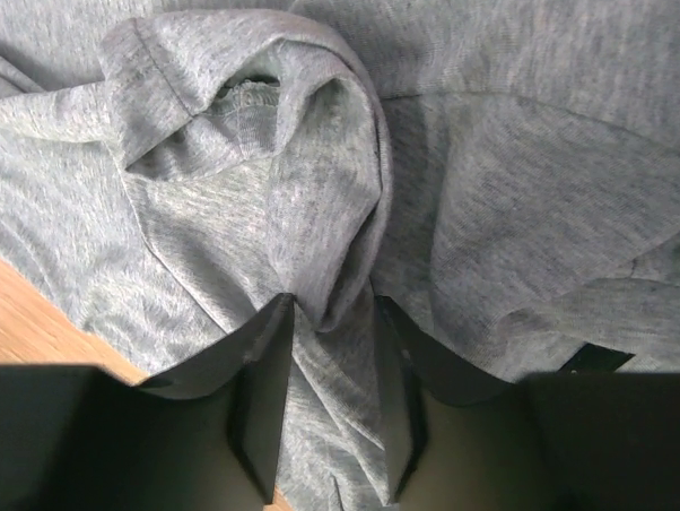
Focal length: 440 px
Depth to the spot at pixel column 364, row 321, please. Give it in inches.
about 6 in
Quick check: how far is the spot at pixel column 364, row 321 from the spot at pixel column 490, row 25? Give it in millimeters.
about 99 mm
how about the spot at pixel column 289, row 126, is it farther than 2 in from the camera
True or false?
true
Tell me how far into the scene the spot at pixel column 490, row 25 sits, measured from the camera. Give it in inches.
about 4 in
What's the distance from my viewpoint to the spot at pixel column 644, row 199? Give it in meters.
about 0.10 m
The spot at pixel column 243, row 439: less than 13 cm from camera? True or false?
true
